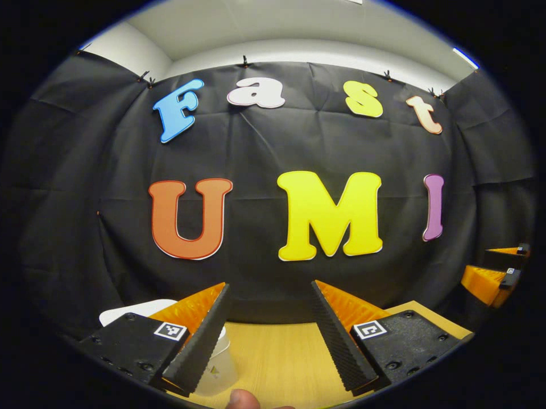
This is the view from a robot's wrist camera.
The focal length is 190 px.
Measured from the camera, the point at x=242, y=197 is 0.561 m away.
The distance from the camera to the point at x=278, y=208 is 0.548 m.
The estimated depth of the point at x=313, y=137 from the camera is 0.584 m.
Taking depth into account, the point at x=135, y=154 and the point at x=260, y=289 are 0.768 m apart.
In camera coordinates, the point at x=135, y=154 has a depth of 0.571 m.
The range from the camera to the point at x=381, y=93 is 0.605 m.
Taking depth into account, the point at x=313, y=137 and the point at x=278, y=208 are 0.308 m apart.
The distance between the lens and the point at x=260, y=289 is 0.526 m.
